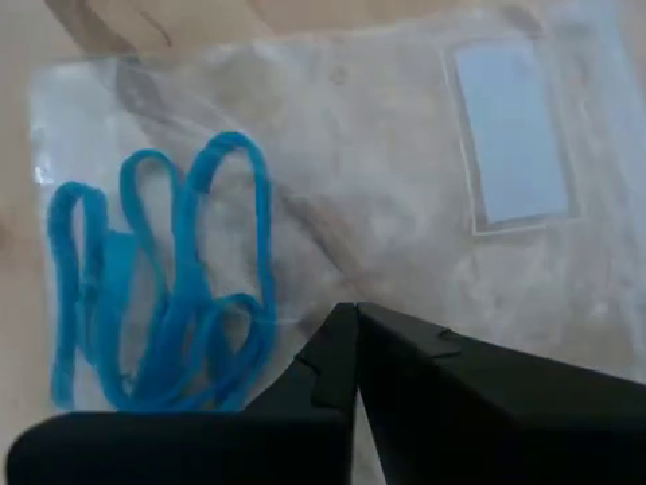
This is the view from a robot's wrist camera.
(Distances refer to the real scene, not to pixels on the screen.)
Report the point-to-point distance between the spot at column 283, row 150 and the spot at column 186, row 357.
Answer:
about 2.4 inches
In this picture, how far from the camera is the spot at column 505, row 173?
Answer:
about 4.7 inches
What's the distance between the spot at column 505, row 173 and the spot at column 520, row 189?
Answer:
about 0.2 inches
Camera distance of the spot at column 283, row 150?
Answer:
about 4.7 inches
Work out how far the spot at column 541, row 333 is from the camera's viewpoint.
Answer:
about 4.5 inches
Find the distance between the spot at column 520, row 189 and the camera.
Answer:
about 4.7 inches
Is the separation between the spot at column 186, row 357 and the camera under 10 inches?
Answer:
yes
